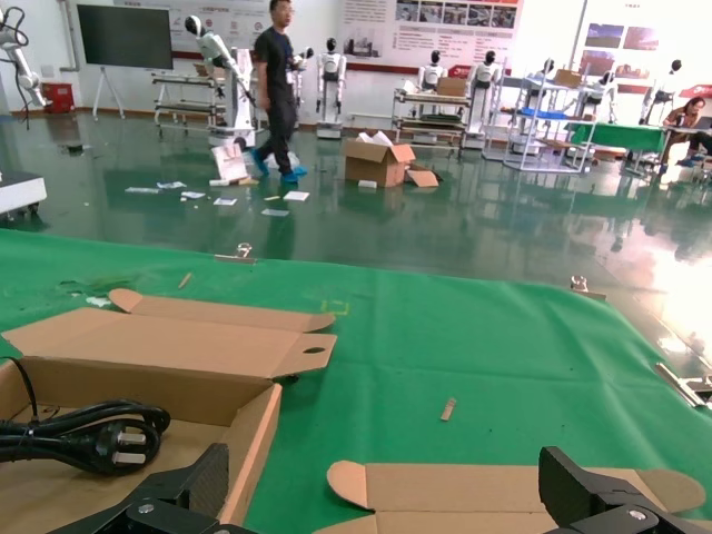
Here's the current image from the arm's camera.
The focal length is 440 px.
Prompt: Of the surface at (247, 28) and the surface at (255, 428), which one is farther from the camera?
A: the surface at (247, 28)
B: the surface at (255, 428)
Response: A

Prompt: What margin of depth does the surface at (643, 195) have over the surface at (117, 433)?
A: 370cm
B: 217cm
C: 128cm
Response: A

Prompt: Which of these is closer to the viewer: the surface at (48, 443) or the surface at (327, 461)?
A: the surface at (48, 443)
B: the surface at (327, 461)
Response: A

Prompt: Depth reading at the surface at (527, 125)?
A: 347cm
B: 496cm
Response: B

